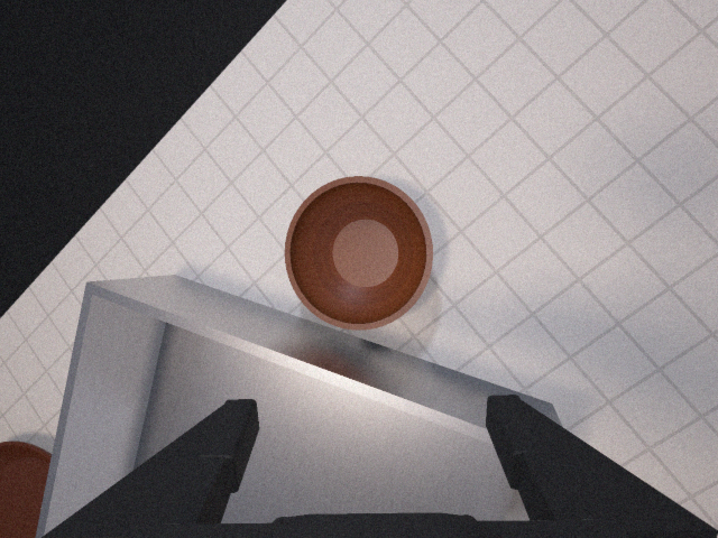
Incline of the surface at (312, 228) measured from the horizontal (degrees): 47
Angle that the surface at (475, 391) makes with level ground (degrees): 90
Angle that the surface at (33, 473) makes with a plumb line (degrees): 90
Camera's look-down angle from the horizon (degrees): 75
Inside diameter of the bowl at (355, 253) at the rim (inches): 3.5
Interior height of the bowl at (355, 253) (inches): 0.9
